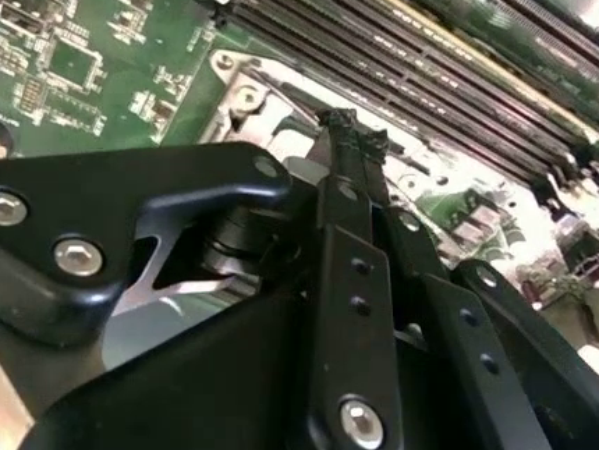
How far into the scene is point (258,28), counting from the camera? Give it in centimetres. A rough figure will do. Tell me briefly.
The distance from the camera to point (258,28) is 17 centimetres.
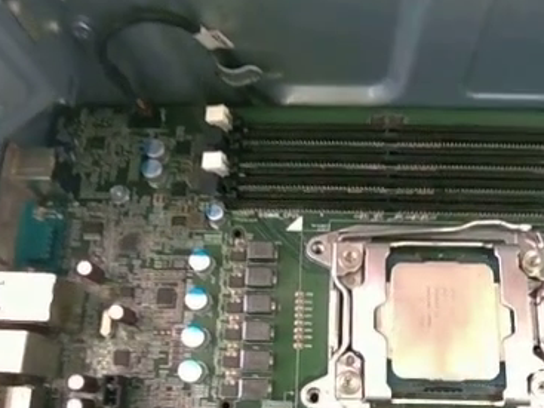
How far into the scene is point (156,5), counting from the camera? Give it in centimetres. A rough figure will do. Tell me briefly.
The distance from the camera to point (156,5) is 20 centimetres.
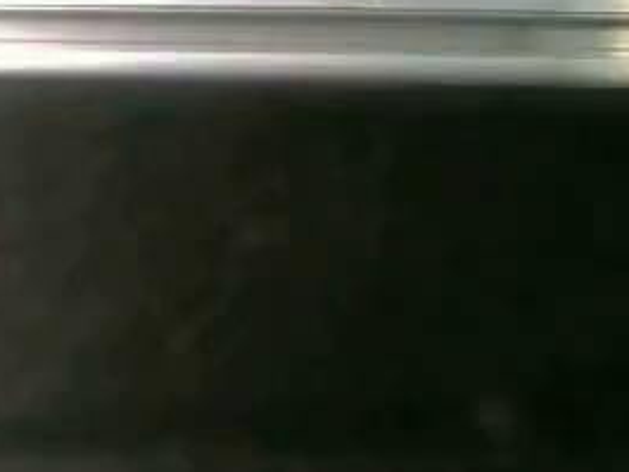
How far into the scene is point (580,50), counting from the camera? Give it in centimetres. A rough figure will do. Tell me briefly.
The distance from the camera to point (580,50) is 20 centimetres.
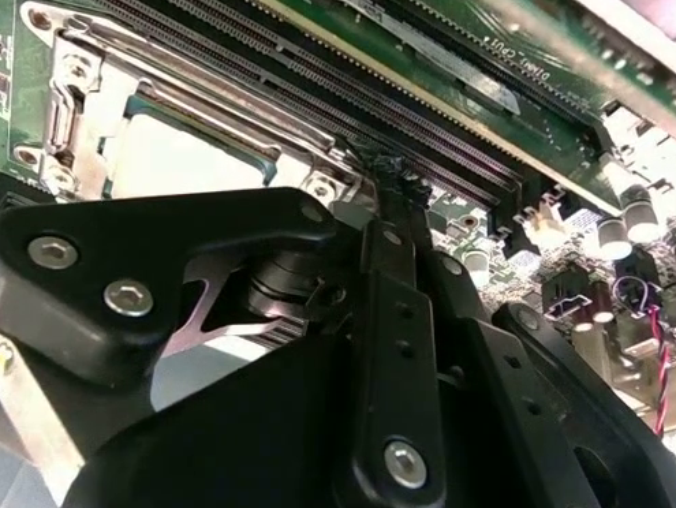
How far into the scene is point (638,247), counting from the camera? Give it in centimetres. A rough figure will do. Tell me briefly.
The distance from the camera to point (638,247) is 16 centimetres.
